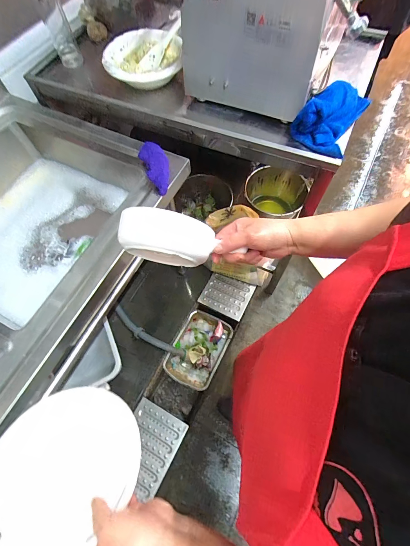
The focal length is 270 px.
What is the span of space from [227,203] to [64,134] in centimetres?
90.7

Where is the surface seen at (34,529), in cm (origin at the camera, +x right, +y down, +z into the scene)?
(-20.0, 30.2, 31.8)

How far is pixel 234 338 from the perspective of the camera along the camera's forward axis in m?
1.327

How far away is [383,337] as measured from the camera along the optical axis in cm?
19.7

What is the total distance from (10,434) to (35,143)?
0.877 metres

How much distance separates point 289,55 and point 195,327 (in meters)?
1.128

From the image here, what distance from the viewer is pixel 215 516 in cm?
101.4

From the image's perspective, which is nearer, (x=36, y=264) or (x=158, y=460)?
(x=36, y=264)

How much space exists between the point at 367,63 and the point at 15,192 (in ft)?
3.981

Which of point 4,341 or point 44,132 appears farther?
point 44,132

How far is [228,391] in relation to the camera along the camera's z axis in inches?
48.19

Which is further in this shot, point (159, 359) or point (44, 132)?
point (159, 359)

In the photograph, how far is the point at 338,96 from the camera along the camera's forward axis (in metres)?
0.653

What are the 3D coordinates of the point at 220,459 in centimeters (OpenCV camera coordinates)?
(6.2, 76.1, 110.3)

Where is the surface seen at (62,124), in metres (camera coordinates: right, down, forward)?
(-0.420, -0.436, 0.795)

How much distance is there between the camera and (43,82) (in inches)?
31.92

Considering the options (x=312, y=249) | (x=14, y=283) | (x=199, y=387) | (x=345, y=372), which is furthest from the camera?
(x=199, y=387)

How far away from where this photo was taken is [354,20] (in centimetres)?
53.4

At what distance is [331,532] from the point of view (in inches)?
6.82

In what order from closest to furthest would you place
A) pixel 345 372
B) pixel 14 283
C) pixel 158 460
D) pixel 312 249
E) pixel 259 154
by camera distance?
pixel 345 372 → pixel 312 249 → pixel 259 154 → pixel 14 283 → pixel 158 460

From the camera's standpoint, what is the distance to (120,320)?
1312 mm

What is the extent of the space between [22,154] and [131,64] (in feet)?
1.540

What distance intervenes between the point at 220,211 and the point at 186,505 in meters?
1.190
